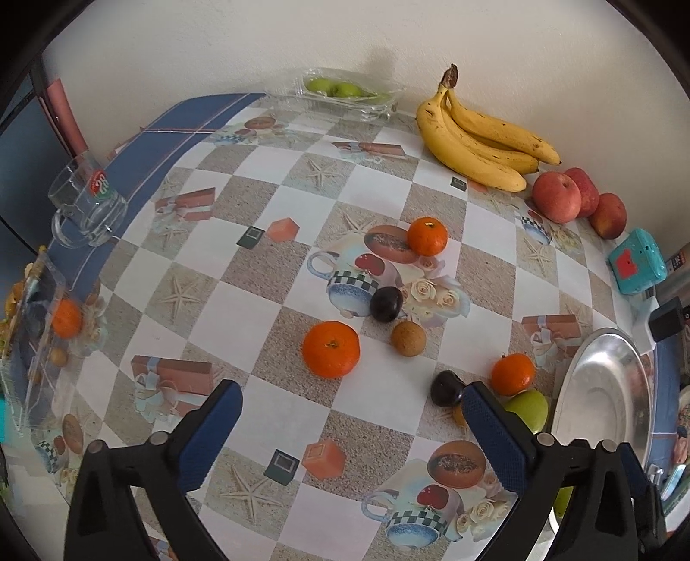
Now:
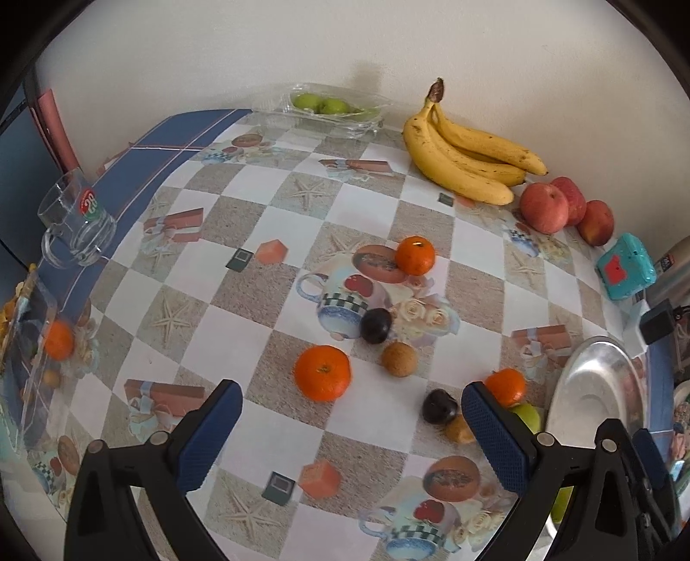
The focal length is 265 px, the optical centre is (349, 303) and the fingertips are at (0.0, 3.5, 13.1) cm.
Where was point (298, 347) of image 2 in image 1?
[307, 323]
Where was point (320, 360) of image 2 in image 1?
[328, 336]
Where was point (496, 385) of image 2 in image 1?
[504, 369]
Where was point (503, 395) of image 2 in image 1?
[511, 379]
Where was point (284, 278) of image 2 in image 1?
[295, 255]
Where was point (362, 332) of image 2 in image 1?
[372, 310]
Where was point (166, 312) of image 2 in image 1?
[175, 288]
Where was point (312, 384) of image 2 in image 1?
[320, 360]
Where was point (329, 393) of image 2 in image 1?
[337, 369]
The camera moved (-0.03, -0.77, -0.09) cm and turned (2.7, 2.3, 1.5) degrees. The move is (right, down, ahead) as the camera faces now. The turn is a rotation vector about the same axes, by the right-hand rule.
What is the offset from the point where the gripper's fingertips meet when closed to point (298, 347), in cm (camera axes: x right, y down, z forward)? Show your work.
Match in image 1: (307, 323)
Lens distortion: small
Without the rotation = (307, 323) rotated by (-2.7, -2.3, -1.5) degrees = (297, 337)
Parallax in y = 337 − 347 = -10 px
Pixels from centre = 337 − 303 = 34 px
Depth = (focal length × move down − pixels from centre × move ahead) / parallax = (265 × (-0.77) − 34 × (-0.09)) / (-10) = (-204.05 − (-3.06)) / (-10) = -200.99 / (-10) = 20.1 cm
Right of the camera = (x − centre x) × depth / focal length = (298 − 349) × 20.1 / 265 = -3.9 cm
Down from the camera = (y − centre y) × depth / focal length = (347 − 303) × 20.1 / 265 = 3.3 cm
From the fingertips = (right, down, depth) − fingertips = (-3.9, 3.3, 20.1) − (0.0, 3.5, 13.1) = (-3.9, -0.2, 7.0) cm
Would the fingertips close on that exact spot? no
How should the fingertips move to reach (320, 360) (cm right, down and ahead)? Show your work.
Match in image 1: (328, 336)
Lens distortion: too large to triangulate
Depth ≈ 16.8 cm
Right of the camera = (x − centre x) × depth / focal length = (320 − 349) × 16.8 / 265 = -1.8 cm
Down from the camera = (y − centre y) × depth / focal length = (360 − 303) × 16.8 / 265 = 3.6 cm
From the fingertips = (right, down, depth) − fingertips = (-1.8, 3.6, 16.8) − (0.0, 3.5, 13.1) = (-1.8, 0.1, 3.7) cm
Would the fingertips close on that exact spot? no
